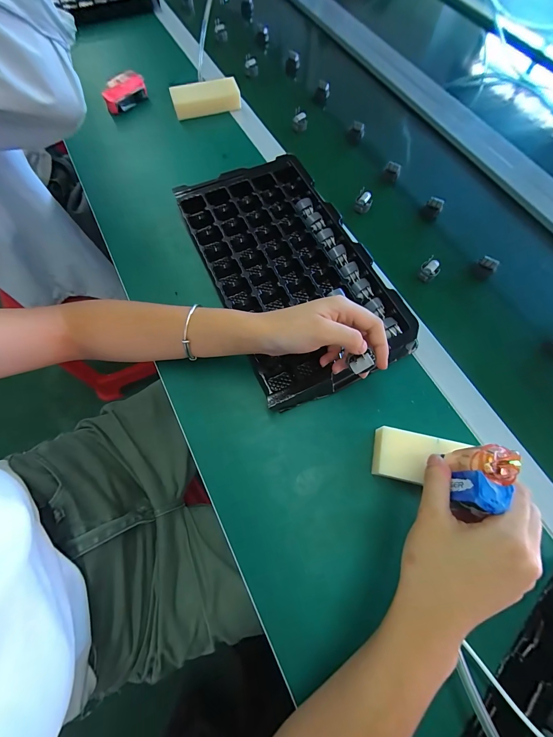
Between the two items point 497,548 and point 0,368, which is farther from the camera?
point 0,368

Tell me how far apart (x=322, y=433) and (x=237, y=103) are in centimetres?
61.0

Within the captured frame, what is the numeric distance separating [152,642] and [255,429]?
309 mm

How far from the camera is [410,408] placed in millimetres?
343

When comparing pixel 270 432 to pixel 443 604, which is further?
pixel 270 432

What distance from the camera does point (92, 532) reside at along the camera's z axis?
330 millimetres

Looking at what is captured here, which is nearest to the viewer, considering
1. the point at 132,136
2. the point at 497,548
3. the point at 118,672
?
the point at 497,548

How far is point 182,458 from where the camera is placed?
462 millimetres

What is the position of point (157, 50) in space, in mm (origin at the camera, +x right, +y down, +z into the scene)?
(-241, -642, 576)

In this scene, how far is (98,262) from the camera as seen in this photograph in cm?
58.7

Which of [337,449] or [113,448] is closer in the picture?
[337,449]

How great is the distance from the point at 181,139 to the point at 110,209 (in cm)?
19.1

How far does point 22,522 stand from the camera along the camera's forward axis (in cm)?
22.7

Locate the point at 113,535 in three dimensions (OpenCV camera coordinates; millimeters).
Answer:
(-196, 201, 342)

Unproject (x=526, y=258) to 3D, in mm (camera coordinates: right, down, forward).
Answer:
(581, -256, 663)

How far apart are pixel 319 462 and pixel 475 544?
0.150 metres

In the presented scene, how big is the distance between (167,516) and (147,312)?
0.307 metres

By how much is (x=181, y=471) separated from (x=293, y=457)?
0.230m

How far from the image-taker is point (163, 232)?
1.434 ft

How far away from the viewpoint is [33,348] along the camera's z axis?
0.282 meters

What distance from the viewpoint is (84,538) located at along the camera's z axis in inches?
12.71

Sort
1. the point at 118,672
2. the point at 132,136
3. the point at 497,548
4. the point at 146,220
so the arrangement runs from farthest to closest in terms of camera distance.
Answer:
the point at 132,136 > the point at 146,220 > the point at 118,672 > the point at 497,548

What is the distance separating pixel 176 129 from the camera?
0.521m
